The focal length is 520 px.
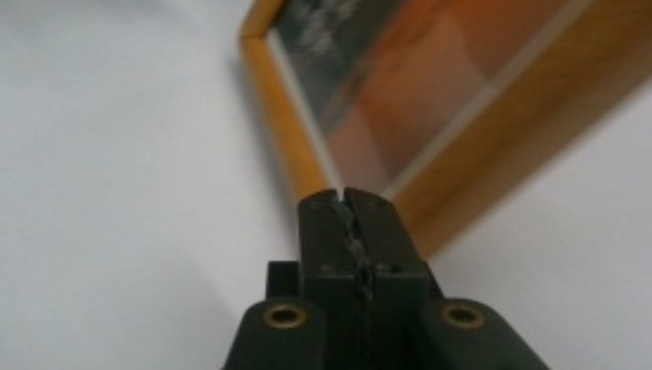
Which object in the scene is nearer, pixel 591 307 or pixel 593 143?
pixel 591 307

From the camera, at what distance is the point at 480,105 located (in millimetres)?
121

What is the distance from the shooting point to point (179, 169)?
0.178 meters

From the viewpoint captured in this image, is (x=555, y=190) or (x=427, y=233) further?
(x=555, y=190)

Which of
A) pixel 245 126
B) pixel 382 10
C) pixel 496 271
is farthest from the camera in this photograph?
pixel 245 126

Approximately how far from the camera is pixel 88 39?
211 millimetres

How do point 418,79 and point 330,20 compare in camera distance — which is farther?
point 330,20

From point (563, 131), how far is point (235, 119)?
118 millimetres

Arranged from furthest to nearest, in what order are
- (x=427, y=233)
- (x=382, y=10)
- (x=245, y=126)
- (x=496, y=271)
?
1. (x=245, y=126)
2. (x=496, y=271)
3. (x=382, y=10)
4. (x=427, y=233)

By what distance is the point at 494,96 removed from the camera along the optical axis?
0.387 ft

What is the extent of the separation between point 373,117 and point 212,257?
6.6 cm

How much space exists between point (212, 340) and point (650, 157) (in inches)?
7.26

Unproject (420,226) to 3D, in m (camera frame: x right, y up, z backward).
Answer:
(0.023, -0.010, -0.130)

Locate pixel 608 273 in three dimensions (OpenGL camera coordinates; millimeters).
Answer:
(95, -30, -177)

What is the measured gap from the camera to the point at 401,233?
0.085m

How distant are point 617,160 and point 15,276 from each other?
0.722 feet

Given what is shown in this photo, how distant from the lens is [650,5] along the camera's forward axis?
99 mm

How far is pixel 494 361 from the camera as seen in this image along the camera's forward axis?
0.061 metres

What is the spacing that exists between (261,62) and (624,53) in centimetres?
12.1

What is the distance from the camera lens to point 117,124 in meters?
0.186

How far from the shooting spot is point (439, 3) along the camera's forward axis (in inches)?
5.31

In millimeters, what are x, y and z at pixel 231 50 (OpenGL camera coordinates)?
(-40, 57, -218)

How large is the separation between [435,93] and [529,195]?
0.082 meters
